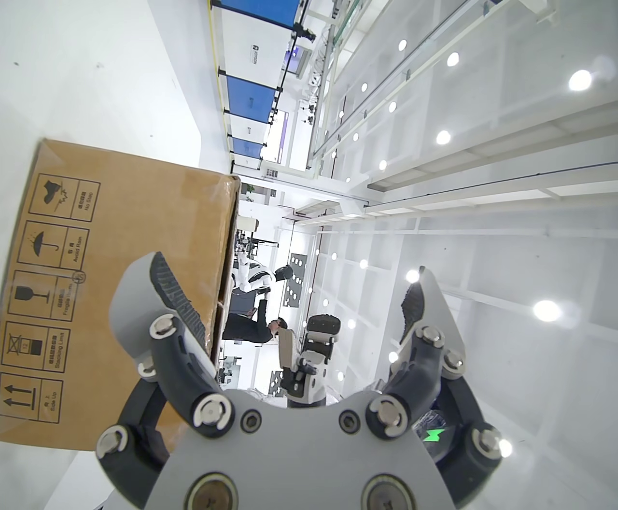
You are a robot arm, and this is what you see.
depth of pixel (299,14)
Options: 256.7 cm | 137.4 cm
256.7 cm
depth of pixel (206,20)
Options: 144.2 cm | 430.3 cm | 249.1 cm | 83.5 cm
249.1 cm
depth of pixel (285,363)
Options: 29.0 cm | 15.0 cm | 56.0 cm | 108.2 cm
29.0 cm
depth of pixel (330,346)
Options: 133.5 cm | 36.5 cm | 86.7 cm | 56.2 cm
36.5 cm
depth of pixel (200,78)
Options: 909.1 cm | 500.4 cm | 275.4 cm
275.4 cm
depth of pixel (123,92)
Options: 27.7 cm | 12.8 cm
27.7 cm
